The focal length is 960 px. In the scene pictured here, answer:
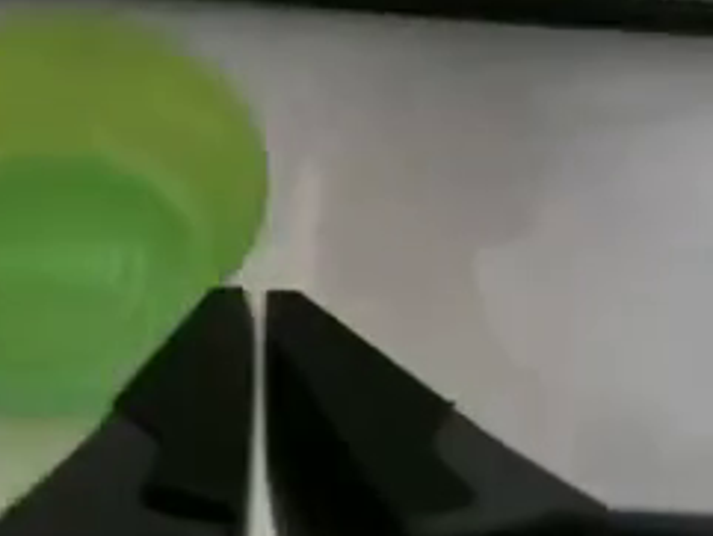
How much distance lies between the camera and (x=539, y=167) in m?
0.378

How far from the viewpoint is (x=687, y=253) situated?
1.201 ft

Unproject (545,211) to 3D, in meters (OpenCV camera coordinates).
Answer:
(0.065, -0.021, 0.364)

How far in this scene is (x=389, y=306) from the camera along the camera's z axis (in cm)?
32.2

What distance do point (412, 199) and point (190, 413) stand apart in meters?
0.286

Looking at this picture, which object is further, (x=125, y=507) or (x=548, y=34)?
(x=548, y=34)

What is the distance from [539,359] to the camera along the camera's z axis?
322 mm

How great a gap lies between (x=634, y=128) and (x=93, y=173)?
21.5 centimetres

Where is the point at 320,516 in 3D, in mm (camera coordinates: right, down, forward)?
(-3, 19, 78)

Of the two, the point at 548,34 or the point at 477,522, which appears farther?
the point at 548,34

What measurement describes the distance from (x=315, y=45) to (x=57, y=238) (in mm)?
145

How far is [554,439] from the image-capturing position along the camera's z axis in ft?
0.991

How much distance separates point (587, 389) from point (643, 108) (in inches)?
5.80

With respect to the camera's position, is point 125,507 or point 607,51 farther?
point 607,51

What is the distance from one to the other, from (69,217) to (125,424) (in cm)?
26.5

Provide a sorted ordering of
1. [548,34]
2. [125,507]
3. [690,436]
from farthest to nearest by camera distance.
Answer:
[548,34], [690,436], [125,507]

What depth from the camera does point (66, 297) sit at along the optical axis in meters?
0.299

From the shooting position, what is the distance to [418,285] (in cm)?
33.0

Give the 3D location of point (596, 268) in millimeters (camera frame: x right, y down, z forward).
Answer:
(79, -1, 353)

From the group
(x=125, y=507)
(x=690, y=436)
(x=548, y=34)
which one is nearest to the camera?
(x=125, y=507)

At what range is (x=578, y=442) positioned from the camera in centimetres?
30.3

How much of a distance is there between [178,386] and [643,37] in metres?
0.408

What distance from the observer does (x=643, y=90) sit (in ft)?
1.382
